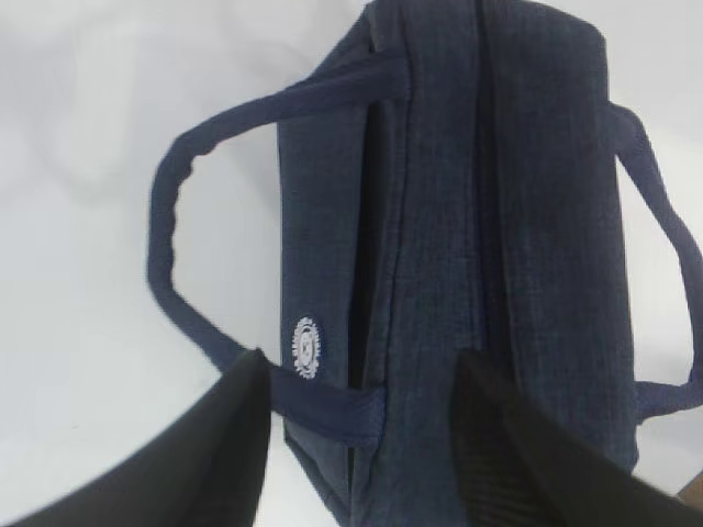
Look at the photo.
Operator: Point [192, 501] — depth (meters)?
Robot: 0.066
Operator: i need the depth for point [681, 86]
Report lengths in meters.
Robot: 0.395
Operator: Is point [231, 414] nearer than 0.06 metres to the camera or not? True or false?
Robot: false
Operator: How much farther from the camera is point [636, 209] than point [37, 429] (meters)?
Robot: 0.070
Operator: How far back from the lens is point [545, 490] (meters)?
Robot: 0.070
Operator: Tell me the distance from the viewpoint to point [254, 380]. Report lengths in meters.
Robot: 0.101
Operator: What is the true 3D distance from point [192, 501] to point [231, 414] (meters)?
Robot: 0.023
